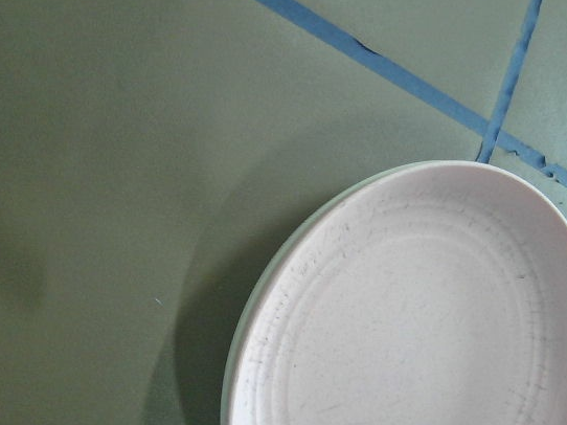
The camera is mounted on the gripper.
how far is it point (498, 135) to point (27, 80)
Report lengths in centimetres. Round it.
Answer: 25 cm
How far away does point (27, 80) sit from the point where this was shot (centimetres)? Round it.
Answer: 19 cm
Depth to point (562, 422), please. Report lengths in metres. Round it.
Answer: 0.29 m
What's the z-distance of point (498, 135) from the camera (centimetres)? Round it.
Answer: 29 cm
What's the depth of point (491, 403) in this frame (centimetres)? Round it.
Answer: 29 cm
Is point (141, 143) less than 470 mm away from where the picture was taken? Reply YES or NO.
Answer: YES
